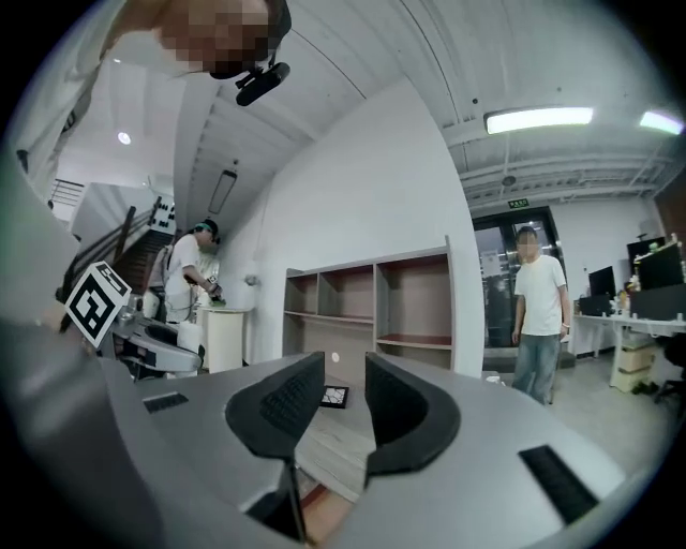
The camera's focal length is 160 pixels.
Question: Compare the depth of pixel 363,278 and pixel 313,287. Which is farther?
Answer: Pixel 313,287.

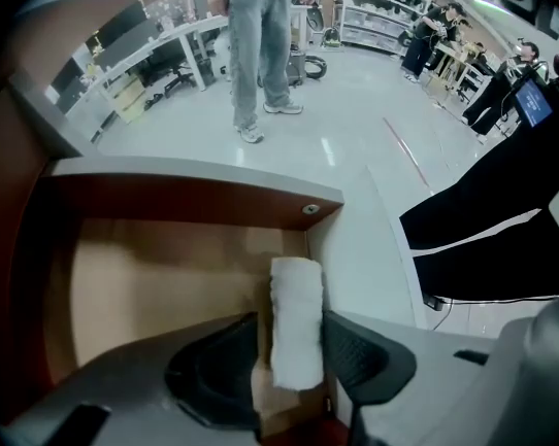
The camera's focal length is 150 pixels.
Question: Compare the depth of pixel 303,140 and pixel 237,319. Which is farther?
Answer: Pixel 303,140.

